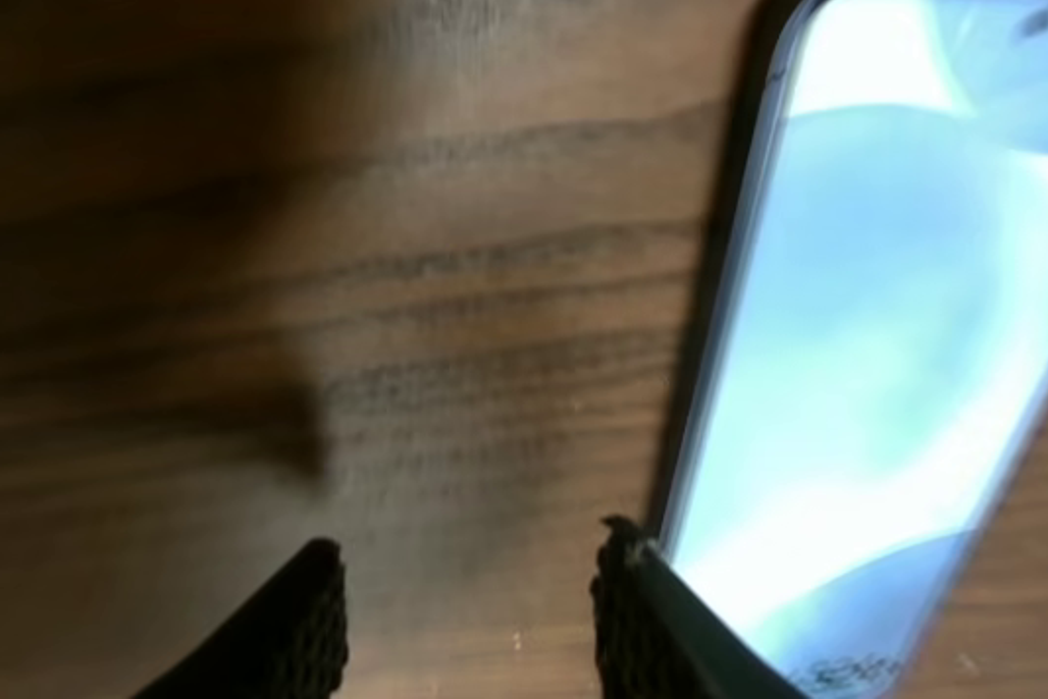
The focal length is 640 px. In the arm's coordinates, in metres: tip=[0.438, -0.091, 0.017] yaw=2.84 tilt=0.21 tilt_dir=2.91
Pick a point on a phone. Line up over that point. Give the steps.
Phone: pixel (884, 364)
Going straight down, the gripper lands at: (423, 493)
Gap right in the image: about 0.079 m
Gap up in the image: about 0.022 m
Image right, in the arm's axes = (cos(yaw), sin(yaw)) = (cos(2.84), sin(2.84)) = (-0.955, 0.297)
Image up, in the arm's axes = (-sin(yaw), cos(yaw)) = (-0.297, -0.955)
Move = gap right * image right + gap up * image up = 0.079 * (-0.955, 0.297) + 0.022 * (-0.297, -0.955) = (-0.082, 0.002) m
New position = tip + move = (0.438, -0.091) + (-0.082, 0.002) = (0.356, -0.089) m
Length of the move = sqrt((-0.082)^2 + 0.002^2) = 0.082 m
Lined up before moving (within 0.02 m)? 0.082 >= 0.02, so no
